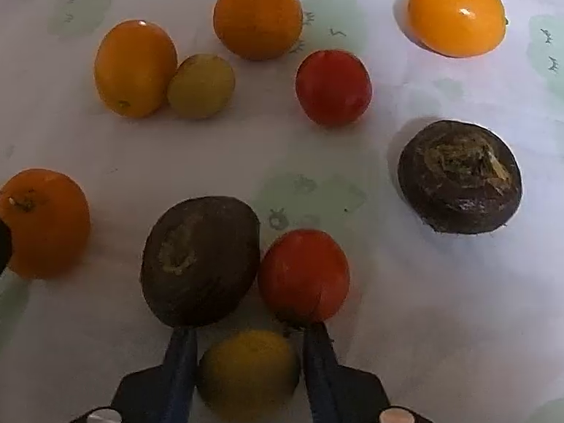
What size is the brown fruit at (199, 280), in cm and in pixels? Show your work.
Real size ~ 3.9 cm
Edges: (198, 197), (201, 327)
Size in pixels = sqrt((201 - 198)**2 + (327 - 197)**2) = 130 px
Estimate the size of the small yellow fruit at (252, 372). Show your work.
Real size ~ 2.8 cm
Edges: (201, 396), (296, 353)
Size in pixels = sqrt((296 - 201)**2 + (396 - 353)**2) = 104 px
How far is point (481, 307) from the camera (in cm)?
12.5
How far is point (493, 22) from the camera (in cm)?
15.1
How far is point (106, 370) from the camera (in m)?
0.137
